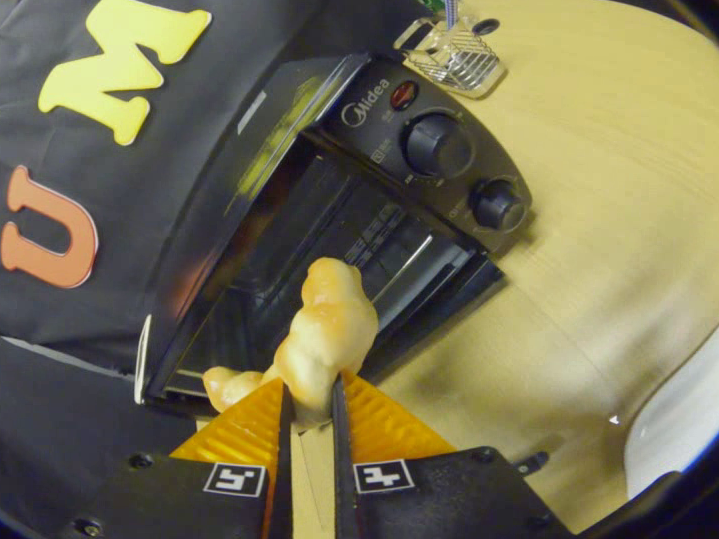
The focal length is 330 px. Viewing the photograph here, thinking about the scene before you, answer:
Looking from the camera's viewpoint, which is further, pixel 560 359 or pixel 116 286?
pixel 116 286

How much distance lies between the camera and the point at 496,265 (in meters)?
0.26

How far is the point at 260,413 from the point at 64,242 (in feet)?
2.51

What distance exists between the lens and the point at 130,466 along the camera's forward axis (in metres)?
0.05

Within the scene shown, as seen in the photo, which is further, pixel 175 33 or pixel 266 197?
pixel 175 33

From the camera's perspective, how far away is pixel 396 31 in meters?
0.49

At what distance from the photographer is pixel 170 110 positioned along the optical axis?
0.47 m

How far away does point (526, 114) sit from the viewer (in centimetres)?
26.2

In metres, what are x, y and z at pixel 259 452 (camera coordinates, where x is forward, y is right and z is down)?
(0.075, -0.026, 0.060)

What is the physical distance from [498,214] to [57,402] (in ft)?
3.28

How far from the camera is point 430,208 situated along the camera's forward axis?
19.1 cm

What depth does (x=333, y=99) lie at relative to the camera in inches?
4.97

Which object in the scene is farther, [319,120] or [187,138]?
[187,138]

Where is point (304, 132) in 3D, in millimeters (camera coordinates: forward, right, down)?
(136, -24, -73)

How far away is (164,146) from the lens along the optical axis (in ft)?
1.66

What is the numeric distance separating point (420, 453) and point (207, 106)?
65.7 cm

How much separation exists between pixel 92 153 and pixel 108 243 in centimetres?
23.9

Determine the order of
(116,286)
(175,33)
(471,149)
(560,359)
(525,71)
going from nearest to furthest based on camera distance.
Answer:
(471,149)
(560,359)
(525,71)
(175,33)
(116,286)

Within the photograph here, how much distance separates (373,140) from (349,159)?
0.02m

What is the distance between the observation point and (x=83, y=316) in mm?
616

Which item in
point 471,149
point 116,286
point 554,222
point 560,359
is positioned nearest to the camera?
point 471,149

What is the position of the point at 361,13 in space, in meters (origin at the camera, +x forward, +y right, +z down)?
(0.449, 0.037, -0.584)

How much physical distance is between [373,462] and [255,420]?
4.6 cm
